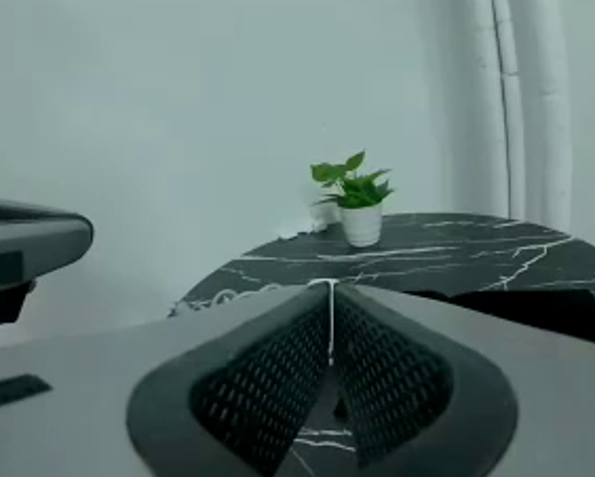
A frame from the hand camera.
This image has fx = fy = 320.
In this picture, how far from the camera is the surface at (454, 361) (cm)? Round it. About 7 centimetres
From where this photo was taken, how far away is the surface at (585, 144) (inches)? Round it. About 27 inches
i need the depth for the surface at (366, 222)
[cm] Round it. About 71 centimetres
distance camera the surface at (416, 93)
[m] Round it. About 0.99 metres
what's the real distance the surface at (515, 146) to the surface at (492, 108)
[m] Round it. About 0.13 metres
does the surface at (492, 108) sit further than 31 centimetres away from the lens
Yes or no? Yes
